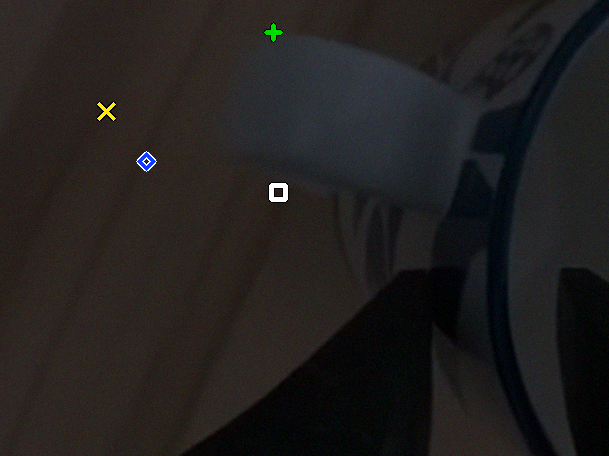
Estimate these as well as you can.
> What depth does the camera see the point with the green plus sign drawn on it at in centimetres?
33.2 centimetres.
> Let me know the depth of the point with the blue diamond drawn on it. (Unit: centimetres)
32.6 centimetres.
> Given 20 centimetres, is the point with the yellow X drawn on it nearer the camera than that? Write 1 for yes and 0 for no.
0
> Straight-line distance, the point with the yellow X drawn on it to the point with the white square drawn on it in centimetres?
7.6 centimetres.
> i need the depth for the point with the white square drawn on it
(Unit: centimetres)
34.1 centimetres.
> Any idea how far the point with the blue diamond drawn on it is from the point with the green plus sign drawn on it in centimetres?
7.5 centimetres.
